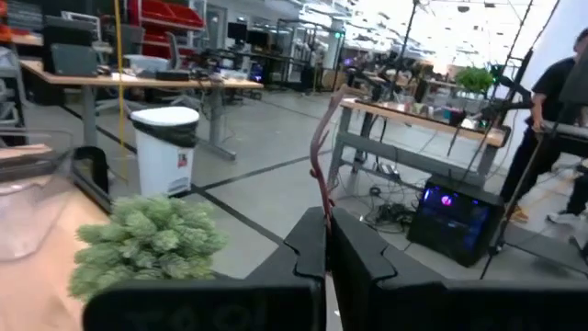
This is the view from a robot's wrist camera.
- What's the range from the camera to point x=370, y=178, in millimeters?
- 3091 millimeters.
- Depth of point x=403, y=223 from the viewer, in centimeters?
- 231.5 centimeters.
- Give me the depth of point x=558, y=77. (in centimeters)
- 219.6 centimeters.
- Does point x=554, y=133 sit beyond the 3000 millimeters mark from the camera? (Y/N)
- N.
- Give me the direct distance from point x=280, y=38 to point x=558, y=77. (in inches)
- 158.0 inches.
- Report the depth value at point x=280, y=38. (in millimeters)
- 5143 millimeters.
